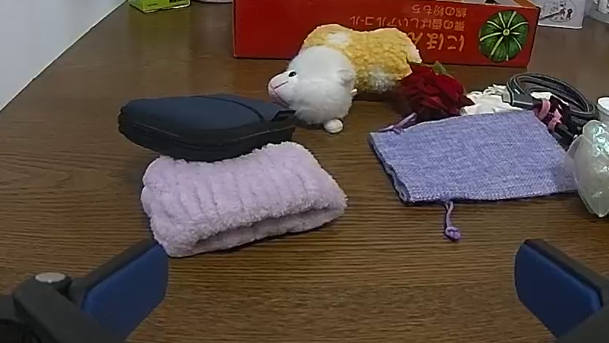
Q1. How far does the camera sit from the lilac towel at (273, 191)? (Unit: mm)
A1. About 275 millimeters.

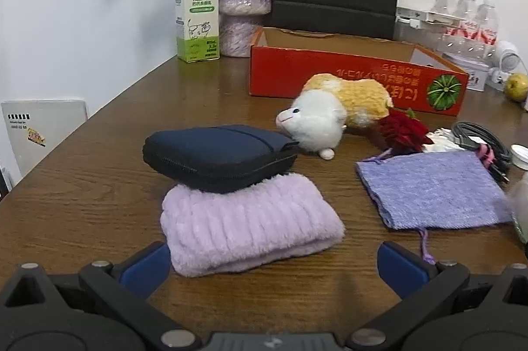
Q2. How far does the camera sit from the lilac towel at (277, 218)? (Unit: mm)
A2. About 178 millimeters.

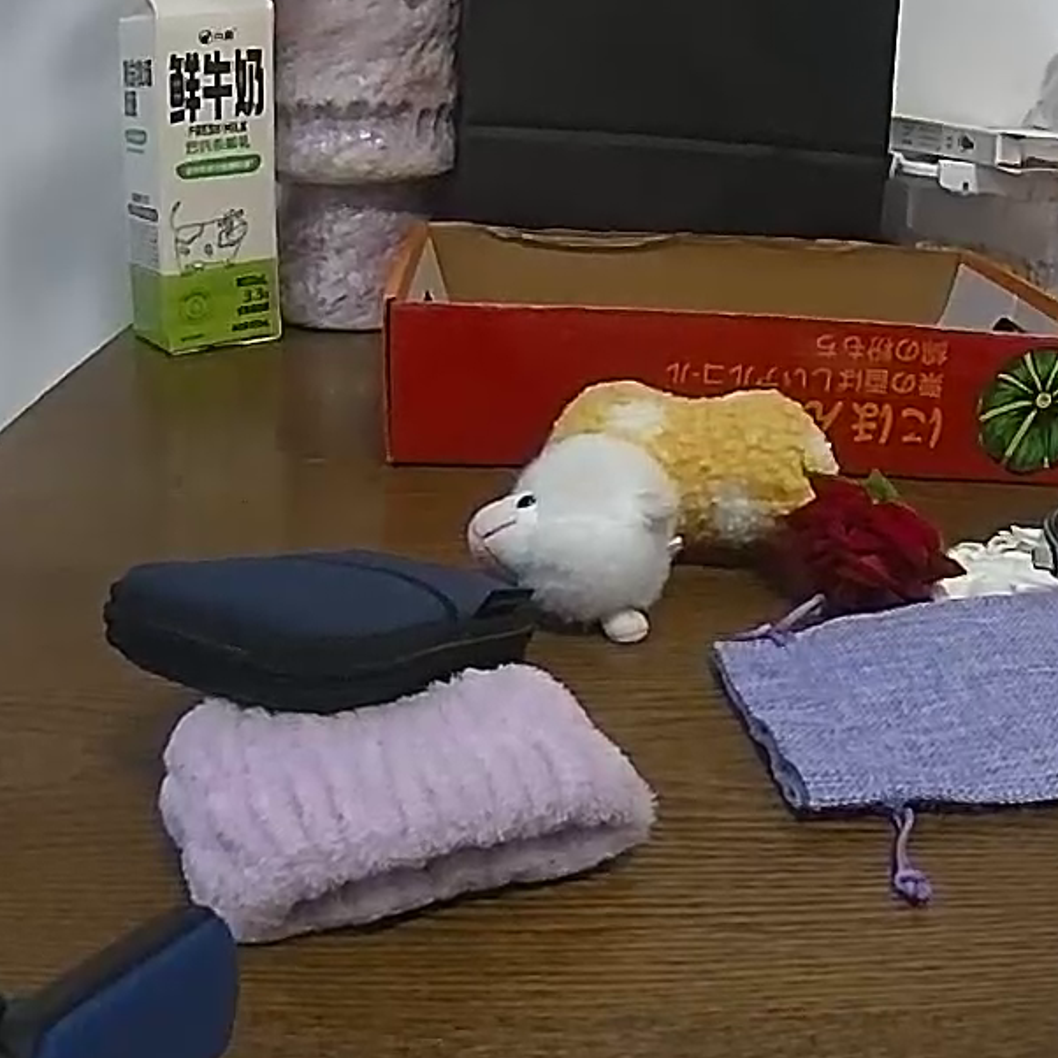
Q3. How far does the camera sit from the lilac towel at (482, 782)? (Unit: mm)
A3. About 274 millimeters.

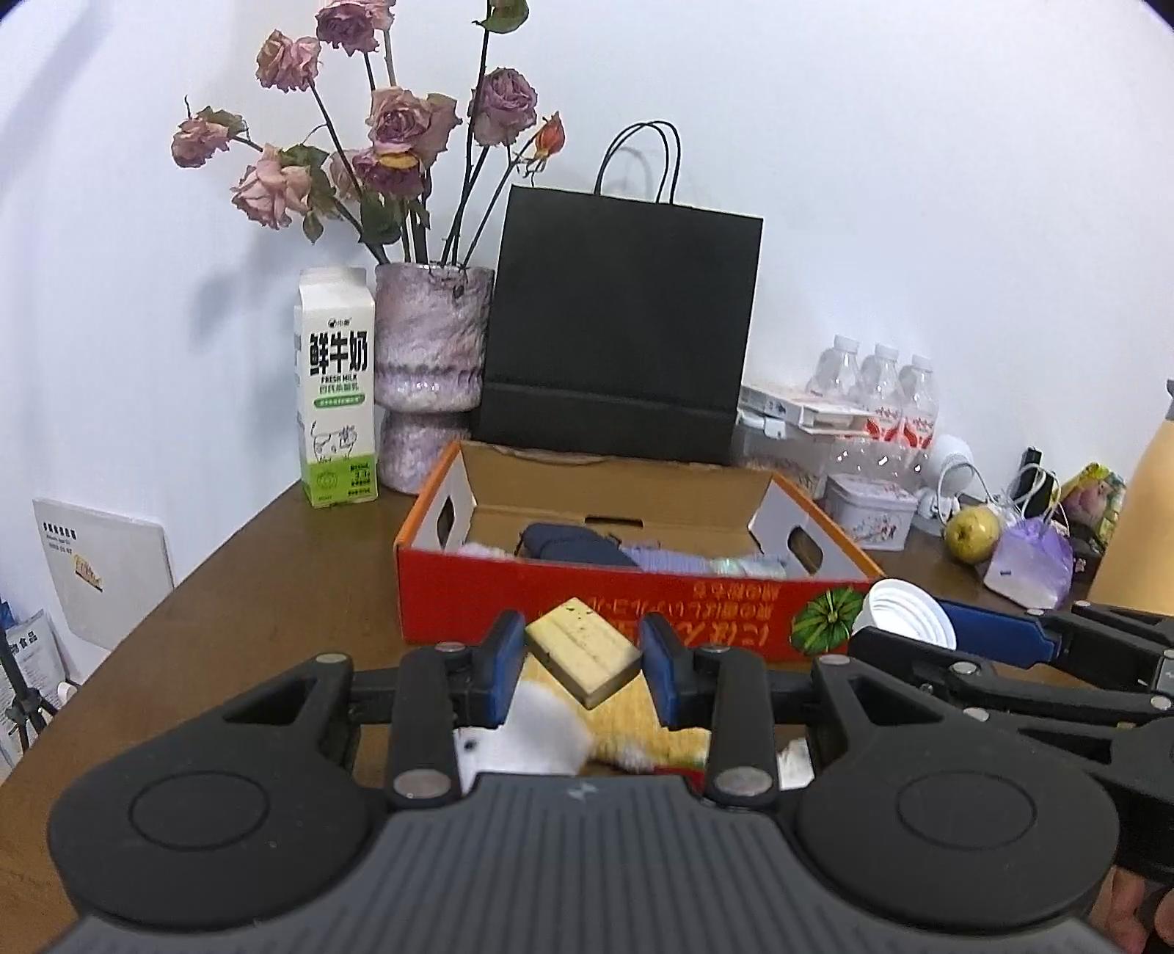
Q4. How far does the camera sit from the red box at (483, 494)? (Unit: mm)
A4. About 535 millimeters.

